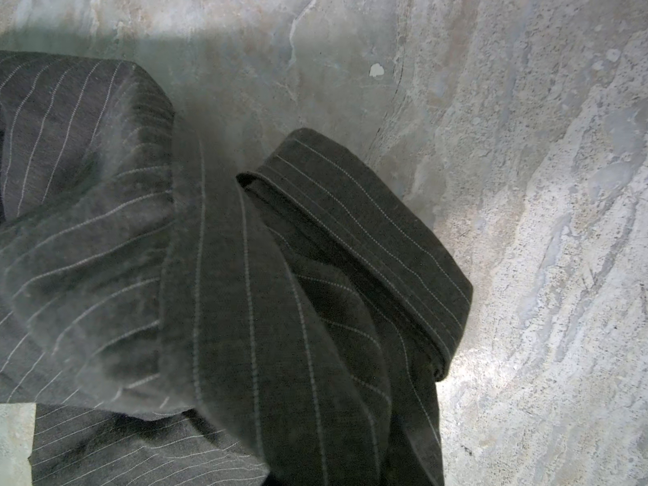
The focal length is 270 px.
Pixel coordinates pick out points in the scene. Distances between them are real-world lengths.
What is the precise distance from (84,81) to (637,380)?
0.37 meters

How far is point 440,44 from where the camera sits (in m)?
0.15

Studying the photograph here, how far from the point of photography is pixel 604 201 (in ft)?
0.46

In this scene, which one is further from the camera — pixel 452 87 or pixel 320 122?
pixel 320 122

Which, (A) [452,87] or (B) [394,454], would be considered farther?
(A) [452,87]

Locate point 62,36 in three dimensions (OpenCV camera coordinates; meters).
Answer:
(-0.200, -0.148, 0.223)

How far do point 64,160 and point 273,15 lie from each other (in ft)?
0.48

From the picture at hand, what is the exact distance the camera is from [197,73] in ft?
0.64

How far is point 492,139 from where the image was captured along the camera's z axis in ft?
0.49

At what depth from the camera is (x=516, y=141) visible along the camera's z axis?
14.7 centimetres

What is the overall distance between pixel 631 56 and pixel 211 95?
245mm

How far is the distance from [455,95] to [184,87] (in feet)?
0.60

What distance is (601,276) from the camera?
144 millimetres

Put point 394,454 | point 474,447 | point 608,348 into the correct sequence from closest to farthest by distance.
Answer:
point 394,454, point 608,348, point 474,447

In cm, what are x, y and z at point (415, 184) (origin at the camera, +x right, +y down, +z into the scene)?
(5.7, -3.4, 16.5)

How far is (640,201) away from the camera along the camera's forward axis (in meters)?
0.13

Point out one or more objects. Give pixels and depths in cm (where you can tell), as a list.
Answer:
- shirt (240, 295)
- stitched cuff (365, 244)
- tabletop (576, 211): 14.3 cm

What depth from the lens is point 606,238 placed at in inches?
5.55
